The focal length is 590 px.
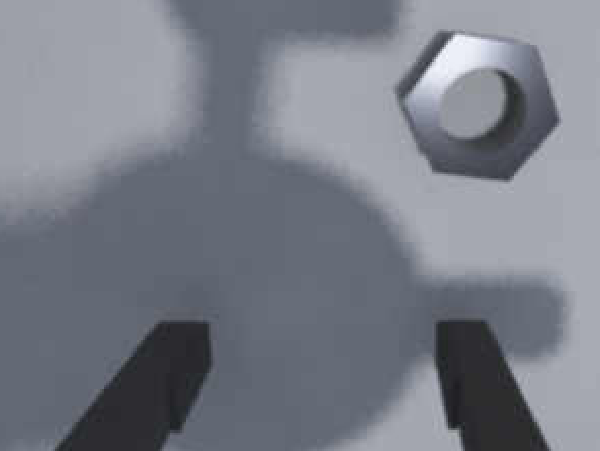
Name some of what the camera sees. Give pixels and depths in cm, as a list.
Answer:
- nut [519,121]: 10.9 cm

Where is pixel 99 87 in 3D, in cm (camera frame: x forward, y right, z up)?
(12.7, -4.0, 2.8)

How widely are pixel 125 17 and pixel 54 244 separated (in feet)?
0.174

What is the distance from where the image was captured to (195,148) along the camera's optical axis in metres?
0.129

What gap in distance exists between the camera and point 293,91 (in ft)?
0.401

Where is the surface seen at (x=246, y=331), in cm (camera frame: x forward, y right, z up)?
(14.3, -1.2, -2.5)

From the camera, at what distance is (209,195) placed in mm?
132

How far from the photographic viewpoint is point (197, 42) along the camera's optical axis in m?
0.121

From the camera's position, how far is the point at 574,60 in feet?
0.370

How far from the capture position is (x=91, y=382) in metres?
0.152

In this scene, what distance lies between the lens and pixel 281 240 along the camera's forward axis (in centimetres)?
13.4

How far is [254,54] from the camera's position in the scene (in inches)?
4.75
